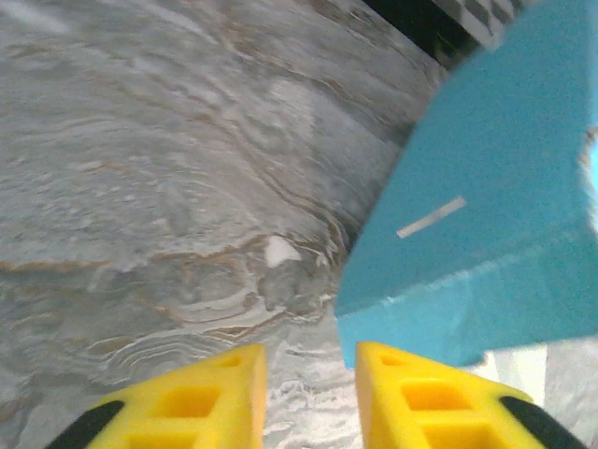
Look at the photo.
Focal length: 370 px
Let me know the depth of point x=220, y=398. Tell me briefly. Point x=220, y=398 has a depth from the camera of 6.5 cm.
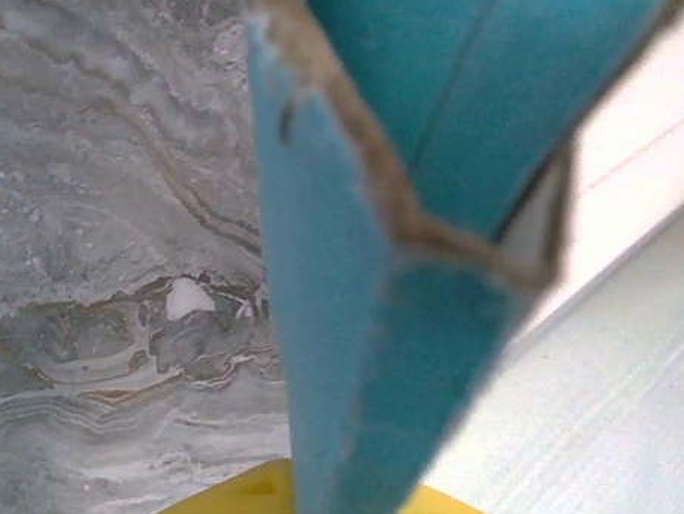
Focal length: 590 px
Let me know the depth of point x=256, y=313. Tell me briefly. Point x=256, y=313 has a depth from the camera of 27.3 cm.
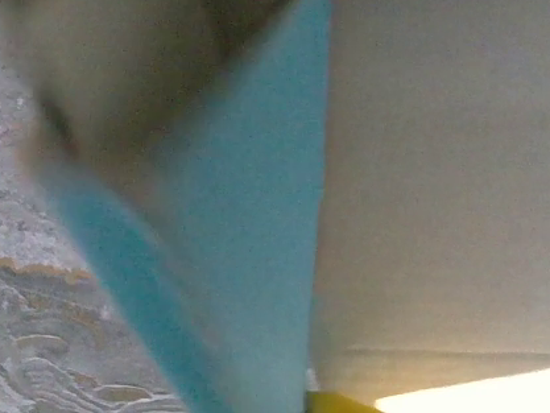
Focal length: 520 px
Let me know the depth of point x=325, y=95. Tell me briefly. Point x=325, y=95 has a depth from the camera of 14.2 cm.
